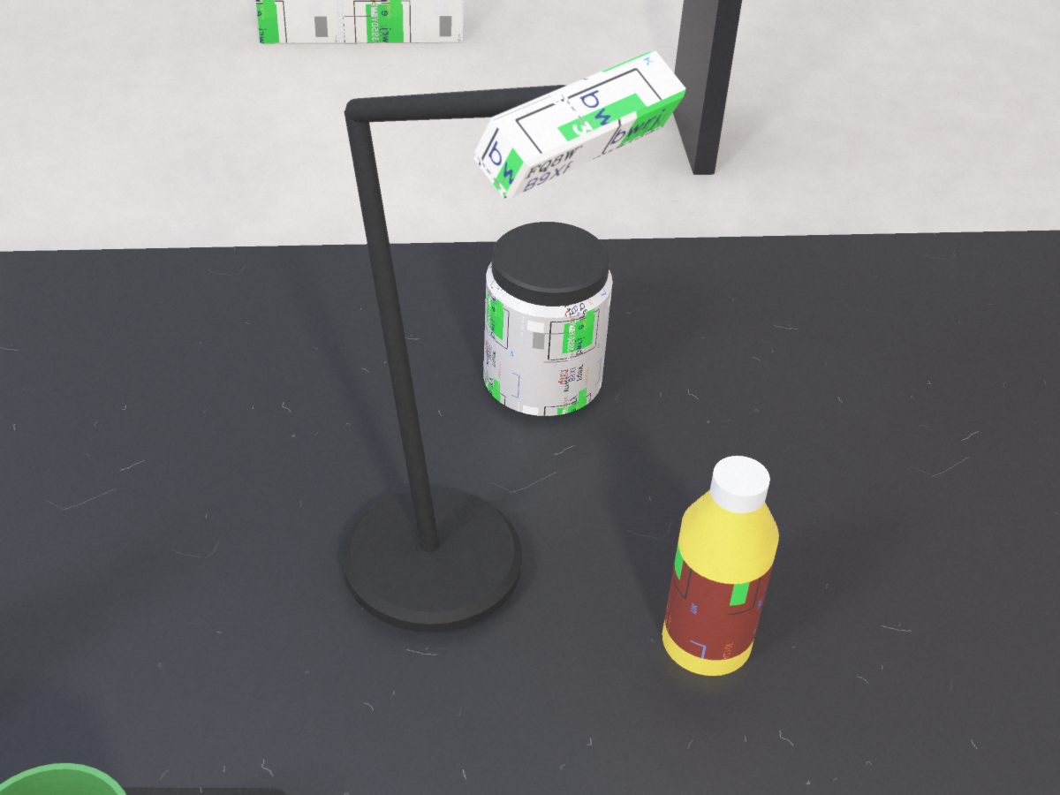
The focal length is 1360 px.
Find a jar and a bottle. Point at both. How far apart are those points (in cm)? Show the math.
Jar: pixel (546, 318), depth ≈ 89.2 cm
Bottle: pixel (722, 571), depth ≈ 73.9 cm
Difference across the image ≈ 17.3 cm
Depth difference = 89.2 − 73.9 = 15.3 cm
Straight-line distance = √(difference across the image² + depth difference²) = √(17.3² + 15.3²) = 23.1 cm
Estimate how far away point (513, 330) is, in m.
0.908
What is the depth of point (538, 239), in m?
0.921
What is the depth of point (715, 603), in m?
0.757
